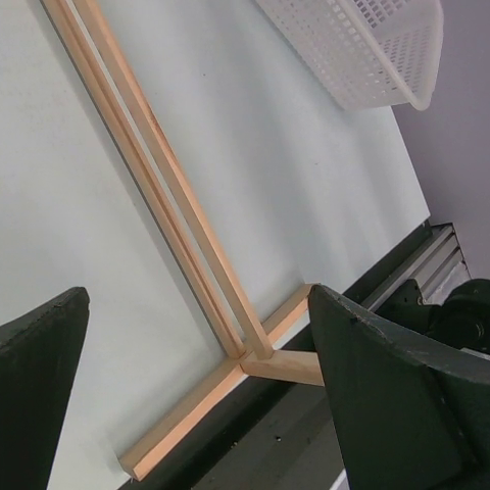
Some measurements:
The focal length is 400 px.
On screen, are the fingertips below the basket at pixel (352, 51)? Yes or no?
yes
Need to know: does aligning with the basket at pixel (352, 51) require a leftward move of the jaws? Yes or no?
no
